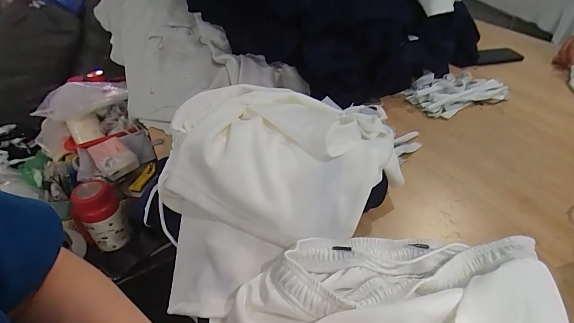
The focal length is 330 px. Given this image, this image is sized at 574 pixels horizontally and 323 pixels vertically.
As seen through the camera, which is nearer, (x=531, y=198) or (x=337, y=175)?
(x=337, y=175)

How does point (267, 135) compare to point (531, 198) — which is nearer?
point (267, 135)

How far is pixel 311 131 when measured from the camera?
0.448 metres

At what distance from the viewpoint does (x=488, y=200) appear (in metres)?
0.538

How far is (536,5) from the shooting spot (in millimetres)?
1510

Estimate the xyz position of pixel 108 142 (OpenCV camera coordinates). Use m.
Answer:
(-0.559, -0.061, 1.021)

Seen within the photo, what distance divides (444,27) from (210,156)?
0.643 meters

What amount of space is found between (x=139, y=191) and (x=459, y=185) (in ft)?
2.735

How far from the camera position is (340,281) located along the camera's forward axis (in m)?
0.412

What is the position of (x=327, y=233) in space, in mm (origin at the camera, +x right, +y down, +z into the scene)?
(55, 98, 445)

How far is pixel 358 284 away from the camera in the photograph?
0.410 m

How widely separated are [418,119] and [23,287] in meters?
0.709

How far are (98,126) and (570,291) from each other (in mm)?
1262

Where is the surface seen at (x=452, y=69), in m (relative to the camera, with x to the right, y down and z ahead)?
(0.435, -0.242, 0.860)

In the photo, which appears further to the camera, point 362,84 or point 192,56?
point 192,56

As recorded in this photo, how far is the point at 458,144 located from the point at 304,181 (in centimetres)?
39.9

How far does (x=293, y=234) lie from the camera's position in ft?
1.436

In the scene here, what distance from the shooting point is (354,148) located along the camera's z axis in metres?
0.448

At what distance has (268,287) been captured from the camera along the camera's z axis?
39.3 cm

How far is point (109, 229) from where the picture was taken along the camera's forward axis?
86.0 centimetres

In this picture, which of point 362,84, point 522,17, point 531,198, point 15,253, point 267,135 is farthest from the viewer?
point 522,17

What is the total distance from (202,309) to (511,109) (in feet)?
2.454

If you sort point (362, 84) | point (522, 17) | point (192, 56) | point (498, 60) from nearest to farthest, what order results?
1. point (362, 84)
2. point (192, 56)
3. point (498, 60)
4. point (522, 17)
